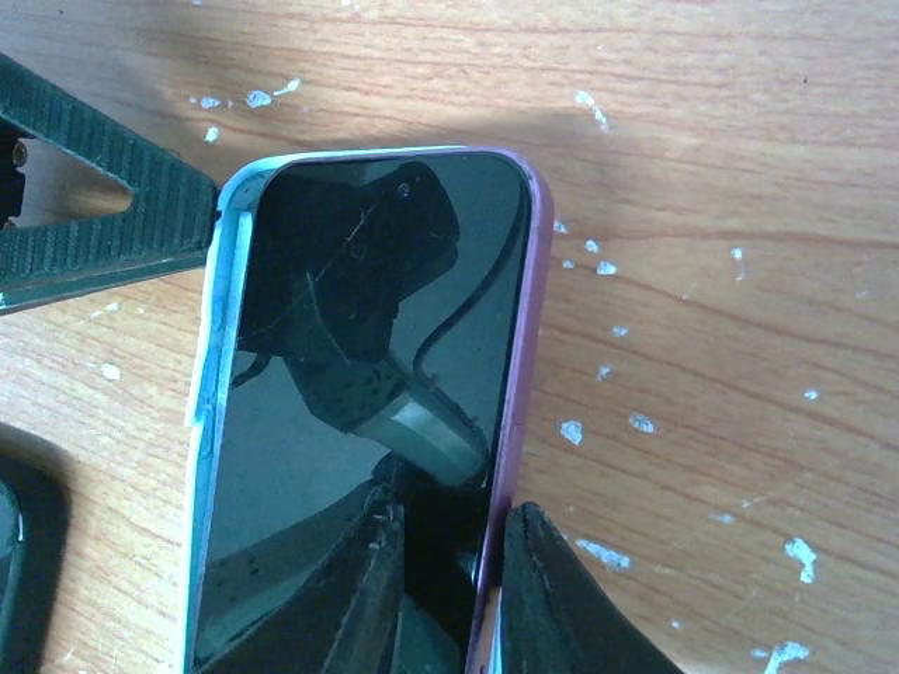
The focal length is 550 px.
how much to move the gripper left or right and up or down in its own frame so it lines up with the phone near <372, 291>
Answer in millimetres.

Left: 16 mm / up: 32 mm

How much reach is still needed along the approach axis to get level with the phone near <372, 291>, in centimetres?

2.7 cm

